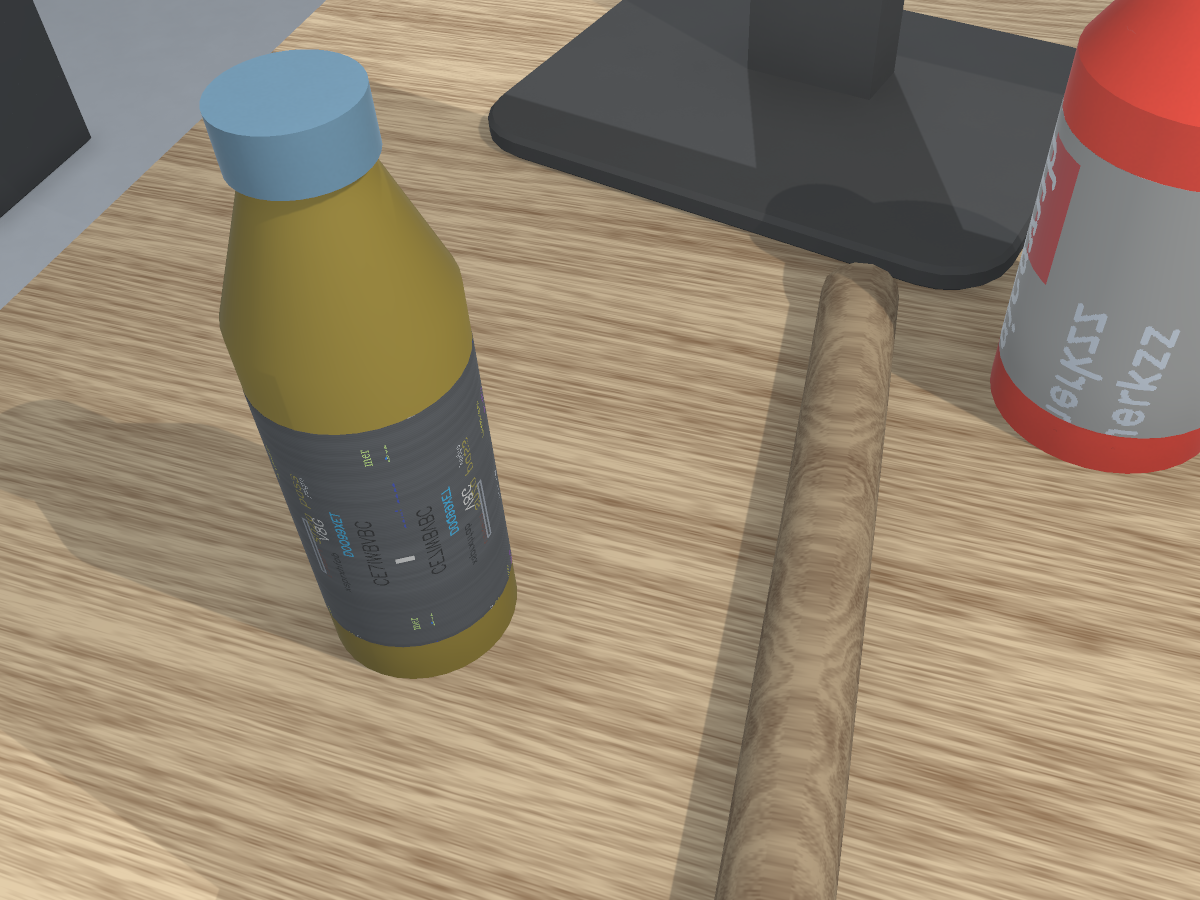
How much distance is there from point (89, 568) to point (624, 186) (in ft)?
0.768

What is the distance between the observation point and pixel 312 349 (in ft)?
0.720

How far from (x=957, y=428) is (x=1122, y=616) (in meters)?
0.076

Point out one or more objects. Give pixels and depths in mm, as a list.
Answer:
- bottle (359, 367): 222 mm

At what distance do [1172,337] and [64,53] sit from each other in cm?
201.9

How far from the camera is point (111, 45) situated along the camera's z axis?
1922 millimetres

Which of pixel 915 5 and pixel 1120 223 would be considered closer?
pixel 1120 223

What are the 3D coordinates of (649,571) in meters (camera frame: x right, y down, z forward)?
(0.014, 0.034, 0.320)

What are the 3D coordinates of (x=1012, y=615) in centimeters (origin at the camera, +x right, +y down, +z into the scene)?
(10.9, 4.4, 30.4)

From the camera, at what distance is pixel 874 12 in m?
0.438

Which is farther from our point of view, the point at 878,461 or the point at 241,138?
the point at 878,461

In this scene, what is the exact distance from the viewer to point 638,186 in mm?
437

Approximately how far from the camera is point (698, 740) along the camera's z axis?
284mm

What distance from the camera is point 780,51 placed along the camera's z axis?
47.1 cm

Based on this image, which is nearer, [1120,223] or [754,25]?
[1120,223]

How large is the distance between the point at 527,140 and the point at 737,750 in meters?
0.270

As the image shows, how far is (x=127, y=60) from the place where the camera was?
1.883 meters

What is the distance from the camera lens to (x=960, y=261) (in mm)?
390
